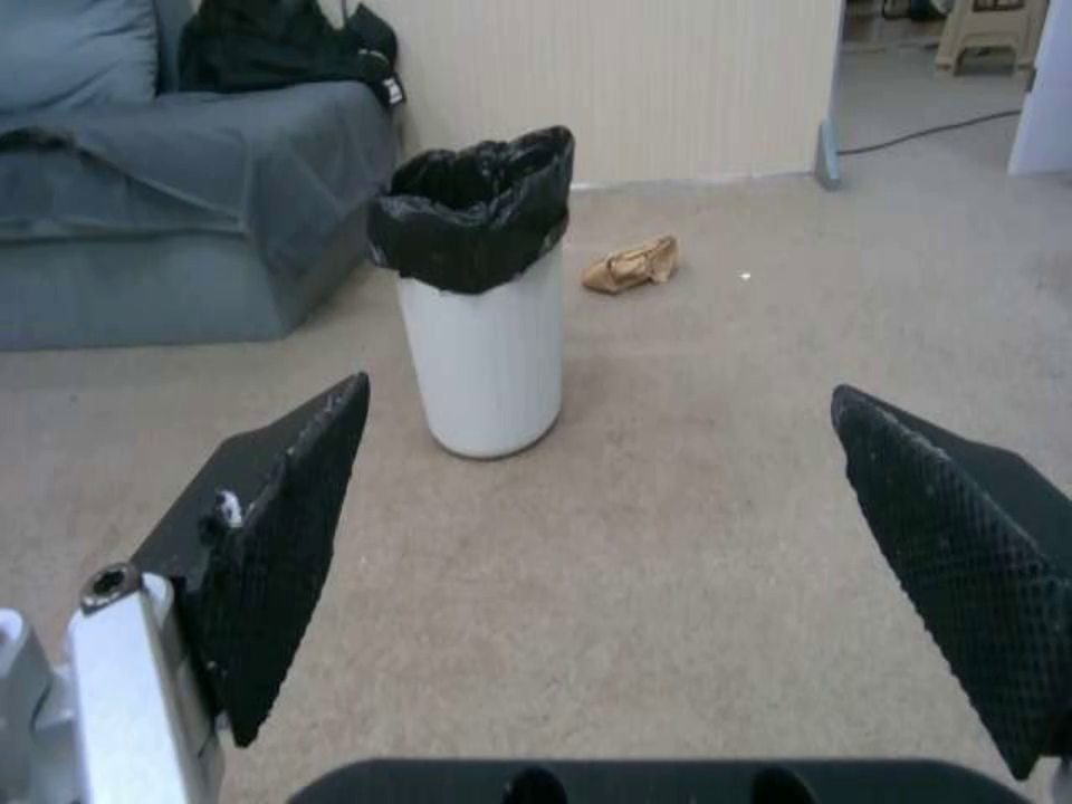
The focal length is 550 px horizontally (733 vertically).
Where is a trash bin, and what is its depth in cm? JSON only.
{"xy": [470, 221], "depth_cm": 57.0}
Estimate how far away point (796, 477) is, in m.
0.630
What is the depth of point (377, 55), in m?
1.452
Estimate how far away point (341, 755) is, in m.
0.442
